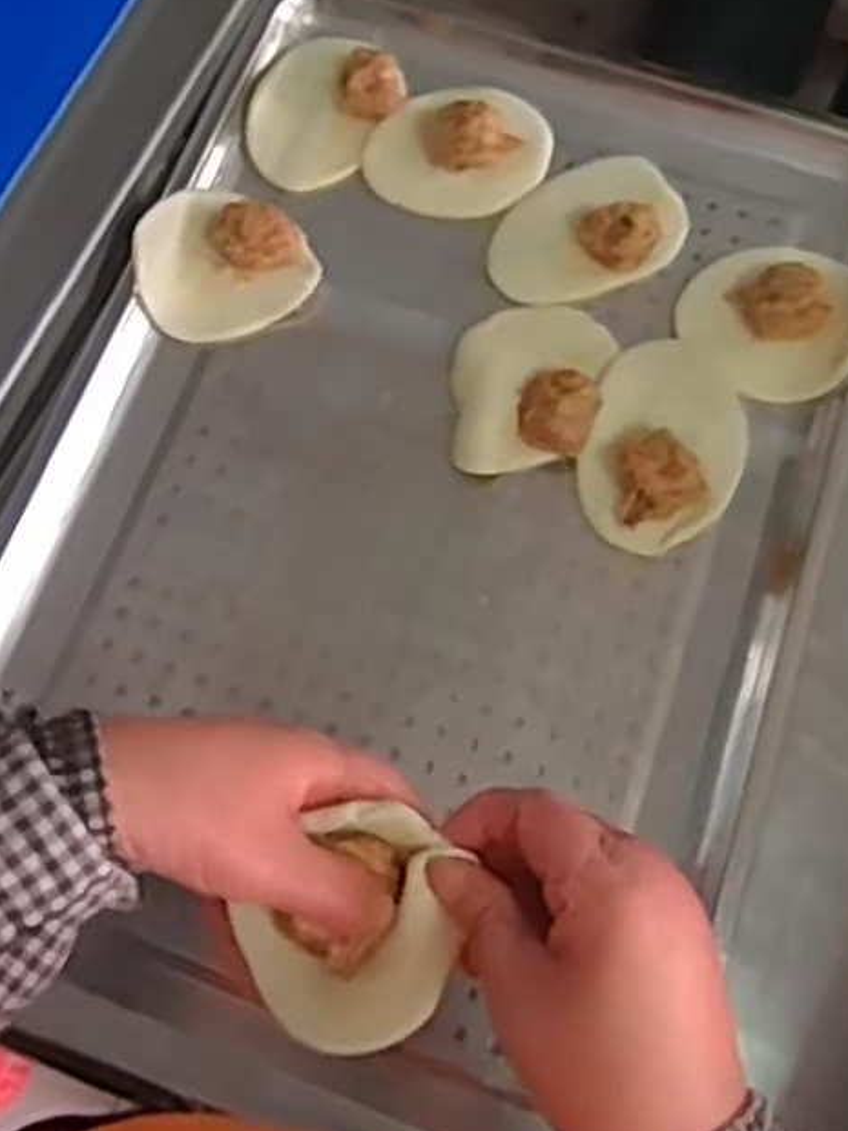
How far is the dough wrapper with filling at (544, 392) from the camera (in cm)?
64.9
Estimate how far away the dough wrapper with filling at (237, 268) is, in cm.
66.9
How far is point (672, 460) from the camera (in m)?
0.62
